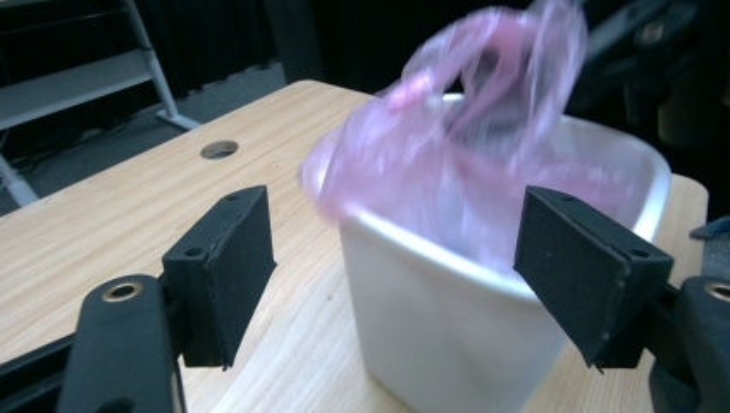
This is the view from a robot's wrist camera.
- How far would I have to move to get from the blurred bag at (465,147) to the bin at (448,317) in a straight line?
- 0.066 m
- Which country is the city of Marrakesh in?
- Marrakesh is in Morocco.
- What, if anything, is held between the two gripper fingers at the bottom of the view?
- nothing
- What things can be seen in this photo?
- a white bin, a pink plastic bag, a wooden table, black gripper fingers
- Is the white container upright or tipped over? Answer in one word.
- upright
